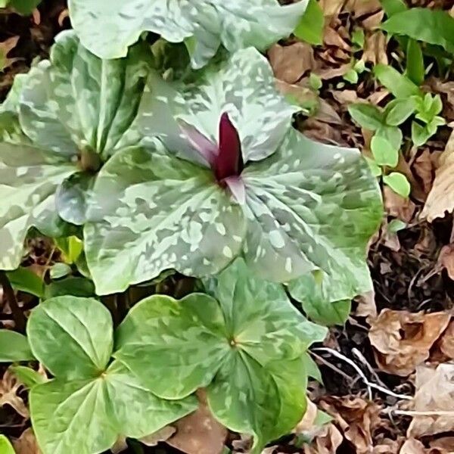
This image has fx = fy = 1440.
- Is it the dark maroon petal at <228, 150> or the dry brown leaf at <405, 339> that's farther from the camera?
- The dry brown leaf is deeper.
- Which one is closer to the lens, the spot at pixel <233, 107> or the spot at pixel <453, 108>, in this image?
- The spot at pixel <233, 107> is nearer.
- Camera distance of the spot at pixel <397, 247>?
- Roughly 131 centimetres.
- distance from camera to the thin stick at <363, 376>?
- Roughly 121 centimetres.
- What's the range from the camera to the spot at pixel <433, 15>?
- It's 140 centimetres away.
